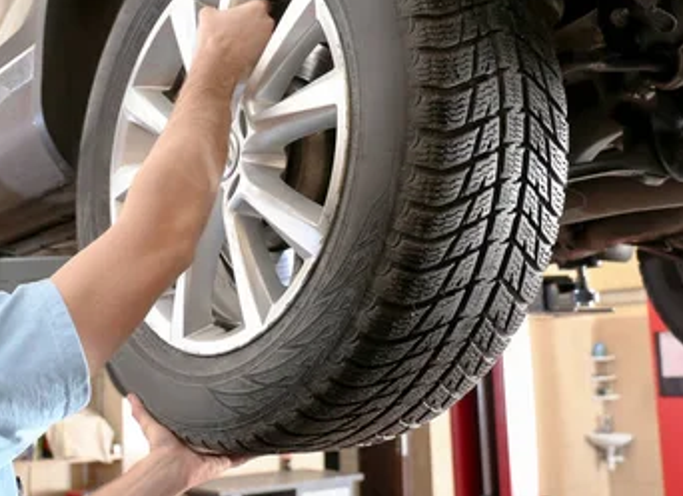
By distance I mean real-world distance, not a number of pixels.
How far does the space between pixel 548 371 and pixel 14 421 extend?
7.52 meters

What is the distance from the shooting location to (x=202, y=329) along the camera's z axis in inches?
42.4

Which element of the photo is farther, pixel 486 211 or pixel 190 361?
pixel 190 361

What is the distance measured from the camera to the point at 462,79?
2.79 ft

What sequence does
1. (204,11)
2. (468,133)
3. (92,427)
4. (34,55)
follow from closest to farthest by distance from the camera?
1. (468,133)
2. (204,11)
3. (34,55)
4. (92,427)

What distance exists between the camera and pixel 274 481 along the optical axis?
17.2 ft

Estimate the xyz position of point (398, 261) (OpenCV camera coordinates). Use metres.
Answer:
(0.05, 0.01, 0.85)

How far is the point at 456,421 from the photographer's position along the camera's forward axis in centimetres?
306

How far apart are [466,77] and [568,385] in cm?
732

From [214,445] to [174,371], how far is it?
10 cm

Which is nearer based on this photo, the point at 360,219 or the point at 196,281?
the point at 360,219

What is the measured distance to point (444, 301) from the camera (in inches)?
34.8

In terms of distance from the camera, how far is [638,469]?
25.7ft

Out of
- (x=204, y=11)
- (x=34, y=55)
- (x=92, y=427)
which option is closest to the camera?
(x=204, y=11)

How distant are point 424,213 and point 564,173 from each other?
0.19 meters

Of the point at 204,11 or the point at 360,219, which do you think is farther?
the point at 204,11

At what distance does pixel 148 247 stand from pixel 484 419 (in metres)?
2.36

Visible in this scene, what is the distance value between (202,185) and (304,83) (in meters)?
0.25

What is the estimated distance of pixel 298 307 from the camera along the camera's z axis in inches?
36.1

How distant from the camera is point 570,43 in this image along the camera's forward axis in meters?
1.16

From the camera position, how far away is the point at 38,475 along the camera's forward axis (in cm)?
542

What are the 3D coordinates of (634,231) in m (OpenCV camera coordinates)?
(0.64, -0.04, 2.04)

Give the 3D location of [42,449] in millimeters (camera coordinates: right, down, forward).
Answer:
(-1738, 1169, 5245)
